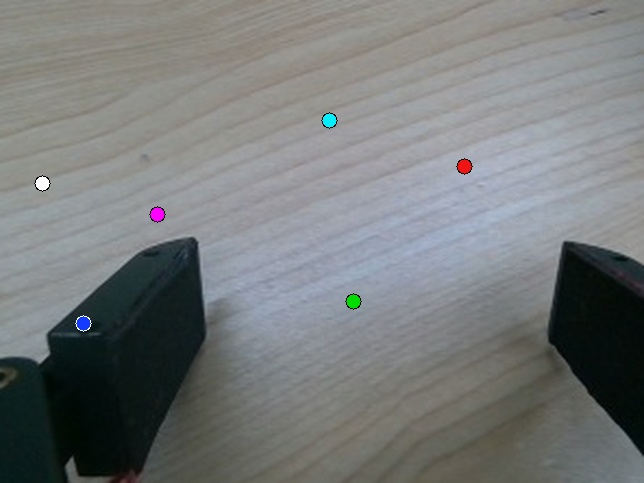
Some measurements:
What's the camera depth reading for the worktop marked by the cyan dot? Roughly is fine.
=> About 0.13 m
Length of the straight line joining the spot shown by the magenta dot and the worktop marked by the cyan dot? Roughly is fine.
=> About 0.05 m
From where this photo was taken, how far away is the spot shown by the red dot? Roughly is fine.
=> About 0.13 m
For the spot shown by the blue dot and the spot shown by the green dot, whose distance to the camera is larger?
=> The spot shown by the green dot
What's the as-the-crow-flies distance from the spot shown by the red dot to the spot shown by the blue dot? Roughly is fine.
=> About 0.10 m
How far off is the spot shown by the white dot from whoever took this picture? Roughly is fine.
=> About 0.12 m
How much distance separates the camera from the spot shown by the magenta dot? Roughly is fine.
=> About 0.12 m
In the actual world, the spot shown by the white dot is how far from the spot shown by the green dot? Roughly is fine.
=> About 0.09 m
